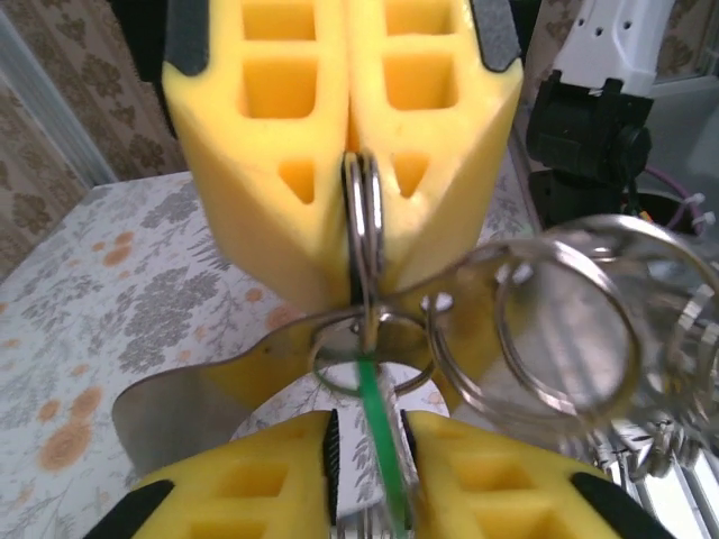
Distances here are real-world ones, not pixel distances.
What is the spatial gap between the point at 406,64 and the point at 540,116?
13.41 inches

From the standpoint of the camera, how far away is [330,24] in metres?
0.06

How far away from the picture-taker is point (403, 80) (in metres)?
0.06

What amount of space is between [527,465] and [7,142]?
87.5cm

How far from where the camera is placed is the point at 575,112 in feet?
1.11

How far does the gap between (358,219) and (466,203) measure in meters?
0.02

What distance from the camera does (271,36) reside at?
0.07 m

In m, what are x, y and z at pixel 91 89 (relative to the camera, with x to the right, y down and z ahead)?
(-0.451, -0.301, 0.719)

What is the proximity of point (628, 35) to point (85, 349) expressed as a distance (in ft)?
1.88

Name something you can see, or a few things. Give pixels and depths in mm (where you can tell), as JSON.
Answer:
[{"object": "flat metal tag", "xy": [203, 393]}, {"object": "gripped keyring", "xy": [362, 215]}, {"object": "green key", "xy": [381, 439], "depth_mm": 74}]

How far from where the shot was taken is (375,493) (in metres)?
0.28

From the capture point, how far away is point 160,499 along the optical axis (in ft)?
0.20

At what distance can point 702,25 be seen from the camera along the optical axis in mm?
541

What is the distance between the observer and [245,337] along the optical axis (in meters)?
0.43

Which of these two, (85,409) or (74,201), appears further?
(74,201)

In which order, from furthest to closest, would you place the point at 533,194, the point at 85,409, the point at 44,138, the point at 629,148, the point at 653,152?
1. the point at 44,138
2. the point at 653,152
3. the point at 533,194
4. the point at 85,409
5. the point at 629,148

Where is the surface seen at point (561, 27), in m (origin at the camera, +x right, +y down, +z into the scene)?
(0.269, -0.331, 0.590)

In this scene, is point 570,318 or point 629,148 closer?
point 570,318
